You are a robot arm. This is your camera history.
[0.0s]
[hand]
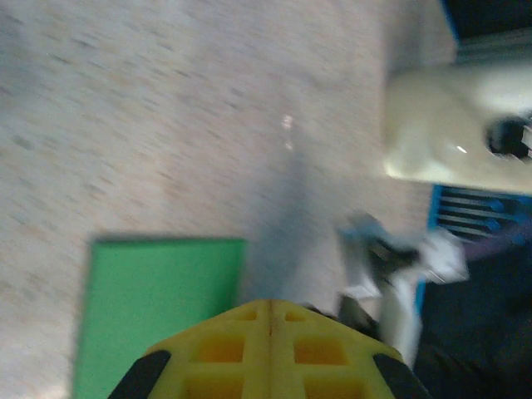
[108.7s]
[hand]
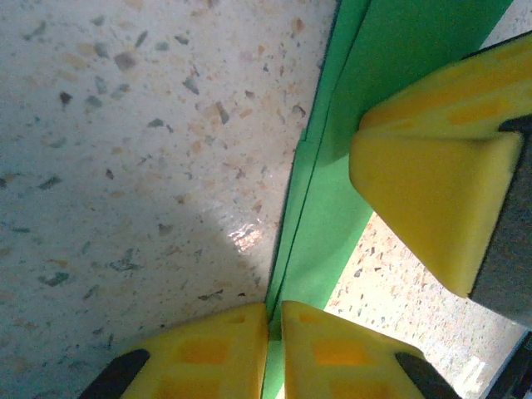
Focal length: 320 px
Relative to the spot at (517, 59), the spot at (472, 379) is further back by 18.0 cm.
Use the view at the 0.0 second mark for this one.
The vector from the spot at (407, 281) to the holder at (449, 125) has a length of 22.6 cm.
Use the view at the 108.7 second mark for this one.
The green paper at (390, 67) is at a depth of 9.4 cm.
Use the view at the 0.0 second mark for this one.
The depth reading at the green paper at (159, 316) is 16.7 cm.
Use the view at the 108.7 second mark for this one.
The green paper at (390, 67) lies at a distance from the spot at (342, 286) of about 7.2 cm.
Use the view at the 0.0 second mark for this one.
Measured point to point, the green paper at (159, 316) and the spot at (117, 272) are 3.7 cm apart.
